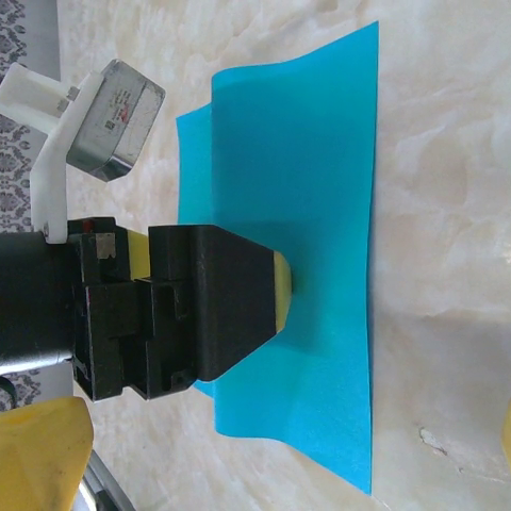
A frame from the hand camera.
- to reach the teal-blue paper near (279,153) the gripper should move how much each direction in its frame
In centimetres, please. A rough figure will do. Count right and down and forward as positive.
= [-1, -3, +15]
